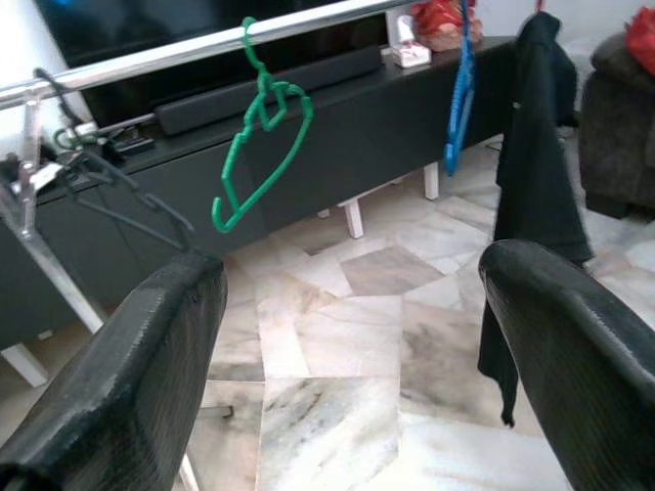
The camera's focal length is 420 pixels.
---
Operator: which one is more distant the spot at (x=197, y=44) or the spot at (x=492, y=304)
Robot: spot at (x=197, y=44)
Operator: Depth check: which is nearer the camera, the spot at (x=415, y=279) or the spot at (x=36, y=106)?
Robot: spot at (x=36, y=106)
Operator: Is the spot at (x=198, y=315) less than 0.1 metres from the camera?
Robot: Yes.
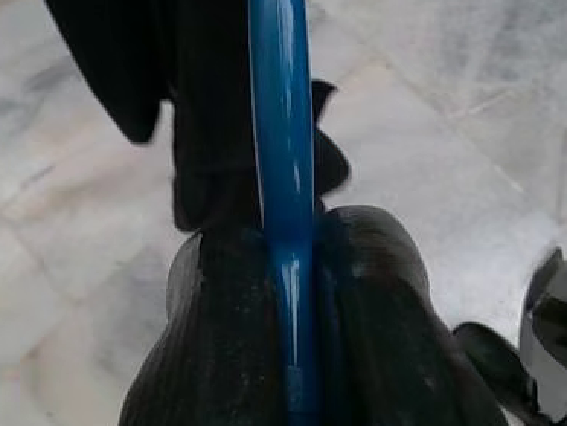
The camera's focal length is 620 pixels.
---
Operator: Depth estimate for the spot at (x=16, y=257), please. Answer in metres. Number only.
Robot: 0.849
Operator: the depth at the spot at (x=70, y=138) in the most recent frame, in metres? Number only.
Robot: 0.909
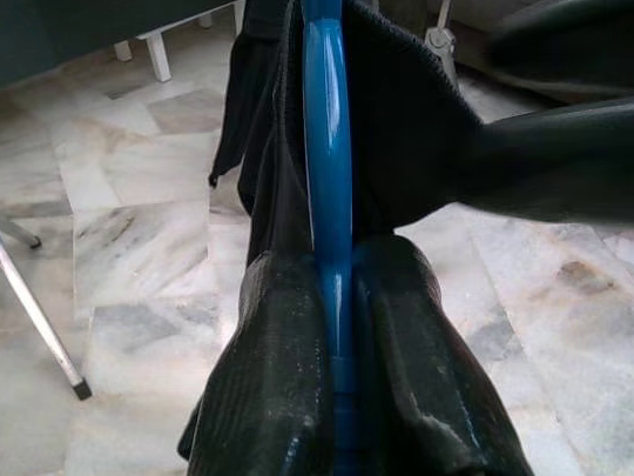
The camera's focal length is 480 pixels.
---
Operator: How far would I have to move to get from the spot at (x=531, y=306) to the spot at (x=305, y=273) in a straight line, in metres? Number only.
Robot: 1.028
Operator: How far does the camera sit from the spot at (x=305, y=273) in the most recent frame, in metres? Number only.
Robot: 0.082
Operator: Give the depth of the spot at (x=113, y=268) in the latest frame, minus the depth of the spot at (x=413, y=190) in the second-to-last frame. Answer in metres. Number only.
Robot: 0.169
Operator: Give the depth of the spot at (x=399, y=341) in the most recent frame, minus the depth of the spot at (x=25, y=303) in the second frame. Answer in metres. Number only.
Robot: -0.765
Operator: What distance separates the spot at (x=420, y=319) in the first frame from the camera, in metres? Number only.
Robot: 1.124
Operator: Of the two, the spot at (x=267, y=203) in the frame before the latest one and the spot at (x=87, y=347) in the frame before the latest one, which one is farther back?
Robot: spot at (x=87, y=347) in the frame before the latest one
